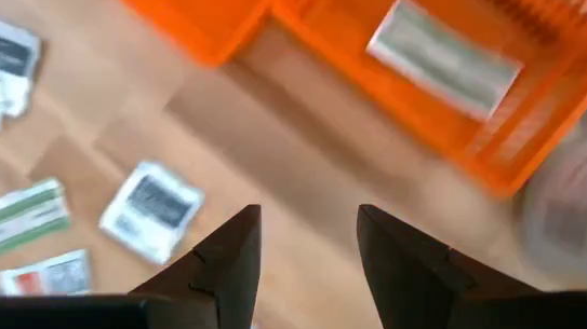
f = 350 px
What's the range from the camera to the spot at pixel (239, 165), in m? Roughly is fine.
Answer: roughly 0.23 m
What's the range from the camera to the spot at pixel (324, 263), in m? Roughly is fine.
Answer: roughly 0.24 m
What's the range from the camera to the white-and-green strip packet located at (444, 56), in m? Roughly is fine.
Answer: roughly 0.21 m
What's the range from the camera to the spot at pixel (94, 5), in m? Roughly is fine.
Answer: roughly 0.22 m
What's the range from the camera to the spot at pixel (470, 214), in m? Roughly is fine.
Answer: roughly 0.24 m
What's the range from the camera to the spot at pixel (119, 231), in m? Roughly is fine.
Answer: roughly 0.23 m
